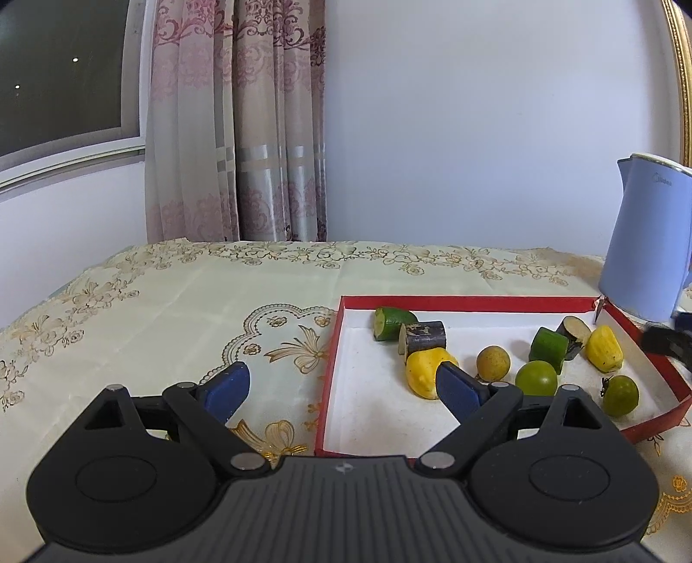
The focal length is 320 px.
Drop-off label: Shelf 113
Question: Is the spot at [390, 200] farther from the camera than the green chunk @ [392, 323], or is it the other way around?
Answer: The spot at [390, 200]

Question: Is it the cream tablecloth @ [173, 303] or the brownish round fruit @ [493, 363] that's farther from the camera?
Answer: The cream tablecloth

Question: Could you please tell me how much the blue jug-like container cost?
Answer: I'm sorry, but the photo can't show what it cost.

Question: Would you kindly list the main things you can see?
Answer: I can see a red-edged tray holding fruit and vegetable pieces, a blue jug-like container, a patterned tablecloth, curtains, a window and a black gripper with blue pads.

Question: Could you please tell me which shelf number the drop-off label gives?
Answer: The drop-off label gives shelf 113.

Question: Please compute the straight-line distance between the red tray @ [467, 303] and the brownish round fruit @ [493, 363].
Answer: ~9.3 centimeters

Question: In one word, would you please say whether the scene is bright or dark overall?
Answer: Bright

